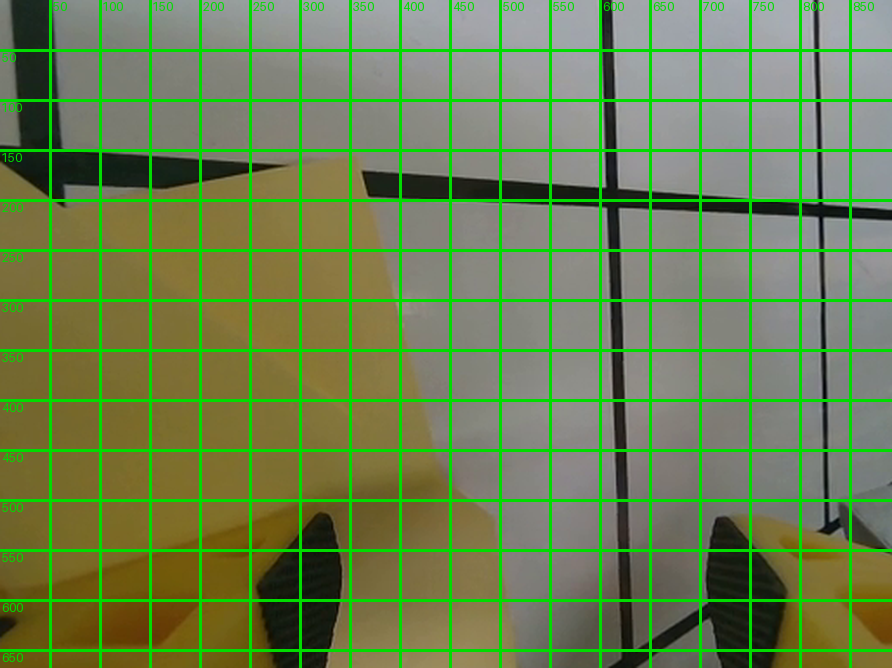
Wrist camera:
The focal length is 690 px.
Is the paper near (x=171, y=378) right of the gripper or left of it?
Left.

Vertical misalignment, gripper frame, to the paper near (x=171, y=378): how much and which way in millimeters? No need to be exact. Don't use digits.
Twenty-seven millimetres up.

